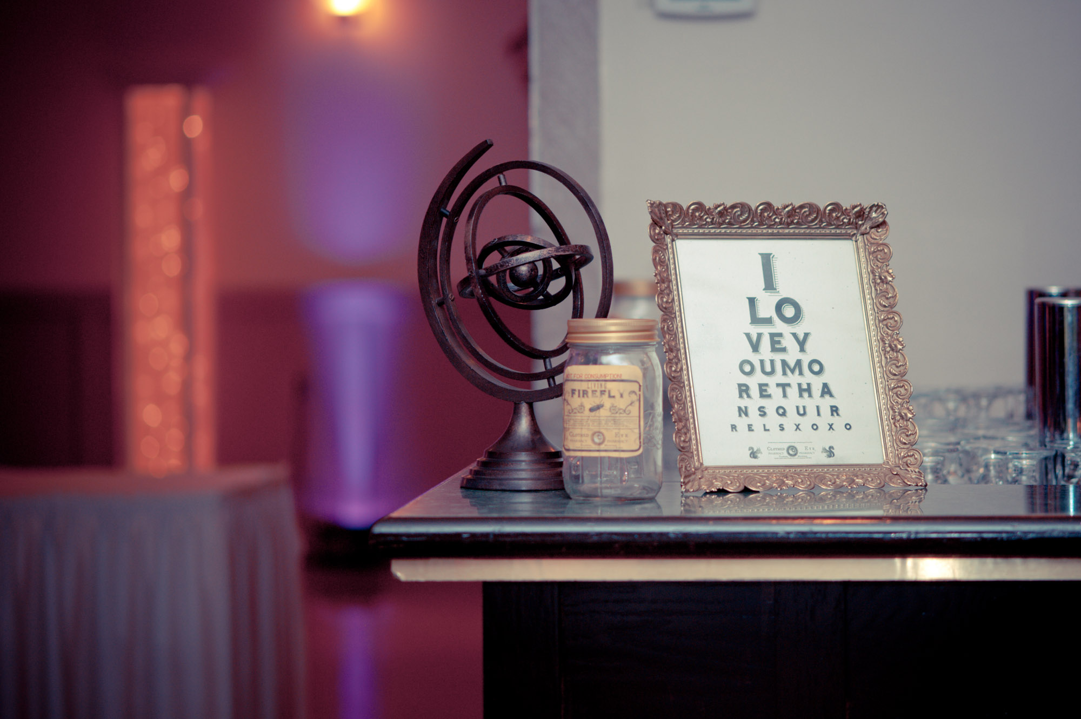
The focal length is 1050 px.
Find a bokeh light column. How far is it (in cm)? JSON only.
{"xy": [168, 283], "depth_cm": 363.2}
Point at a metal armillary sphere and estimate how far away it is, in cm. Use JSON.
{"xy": [514, 289], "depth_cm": 110.7}
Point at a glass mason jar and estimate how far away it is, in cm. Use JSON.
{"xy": [611, 409], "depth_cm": 92.4}
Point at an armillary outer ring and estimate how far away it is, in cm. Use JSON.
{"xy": [445, 294], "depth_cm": 103.6}
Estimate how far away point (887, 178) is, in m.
1.681
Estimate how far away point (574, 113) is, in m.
1.705
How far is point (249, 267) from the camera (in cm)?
352.9
